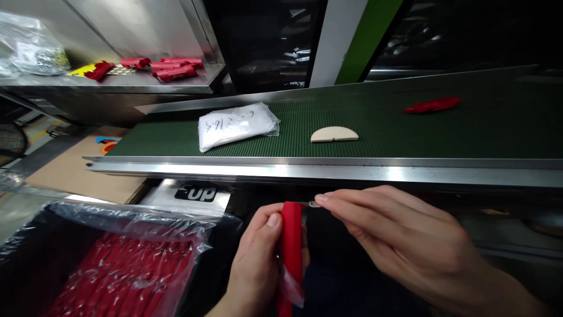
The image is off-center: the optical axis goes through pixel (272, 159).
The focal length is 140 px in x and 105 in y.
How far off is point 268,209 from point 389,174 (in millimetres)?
243

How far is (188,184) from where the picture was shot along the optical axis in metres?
0.598

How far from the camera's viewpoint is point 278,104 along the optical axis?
0.452 m

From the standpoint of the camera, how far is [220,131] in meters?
0.383

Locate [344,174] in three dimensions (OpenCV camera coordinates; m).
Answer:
(0.138, 0.039, 0.270)

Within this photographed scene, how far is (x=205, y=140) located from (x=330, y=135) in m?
0.322

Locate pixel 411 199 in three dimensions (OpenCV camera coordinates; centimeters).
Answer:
(12.4, 4.8, 12.6)

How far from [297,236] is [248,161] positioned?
0.740ft

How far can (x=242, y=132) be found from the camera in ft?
1.220

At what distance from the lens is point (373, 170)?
0.872 feet

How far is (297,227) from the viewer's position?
0.438 ft

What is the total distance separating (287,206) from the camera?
144mm

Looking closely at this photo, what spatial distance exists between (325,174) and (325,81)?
41.7cm

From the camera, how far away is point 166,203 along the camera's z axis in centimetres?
55.4

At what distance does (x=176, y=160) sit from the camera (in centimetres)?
34.6

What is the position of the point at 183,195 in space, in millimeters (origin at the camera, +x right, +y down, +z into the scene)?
(-363, 195, 566)

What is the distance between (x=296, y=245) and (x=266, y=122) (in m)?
0.350
